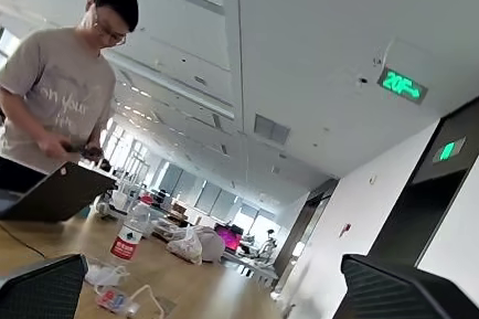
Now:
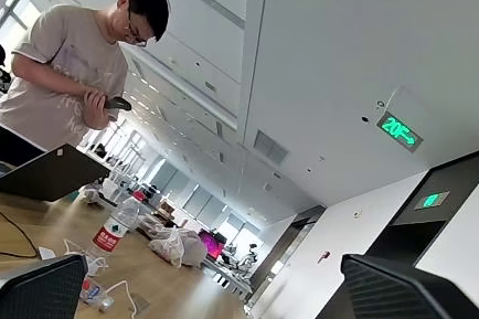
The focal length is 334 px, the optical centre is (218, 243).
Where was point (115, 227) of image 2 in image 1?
[129, 235]
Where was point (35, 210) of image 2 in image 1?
[51, 232]
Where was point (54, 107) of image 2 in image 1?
[49, 130]
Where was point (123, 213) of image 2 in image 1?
[134, 220]
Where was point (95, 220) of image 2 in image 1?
[110, 232]
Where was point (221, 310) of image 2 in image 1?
[248, 300]
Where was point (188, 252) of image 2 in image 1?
[206, 248]
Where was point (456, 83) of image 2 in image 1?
[452, 24]
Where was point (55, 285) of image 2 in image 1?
on the gripper
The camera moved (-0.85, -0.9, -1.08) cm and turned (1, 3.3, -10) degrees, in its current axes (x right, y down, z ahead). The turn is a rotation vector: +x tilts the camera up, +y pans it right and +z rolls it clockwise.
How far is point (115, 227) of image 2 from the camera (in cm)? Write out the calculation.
Match in image 1: (129, 235)
Lens distortion: small
With the camera's turn undone = (129, 235) rotated by (-1, -3.3, 10) degrees = (111, 223)
Shift in x = 111 - 115 = -4 px, too small to triangulate
Estimated depth ≈ 90.2 cm
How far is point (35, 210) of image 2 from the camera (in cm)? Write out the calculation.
Match in image 1: (51, 232)
Lens distortion: small
With the camera's turn undone = (51, 232) rotated by (-1, -3.3, 10) degrees = (31, 206)
Shift in x = 31 - 35 = -4 px, too small to triangulate
Estimated depth ≈ 92.8 cm
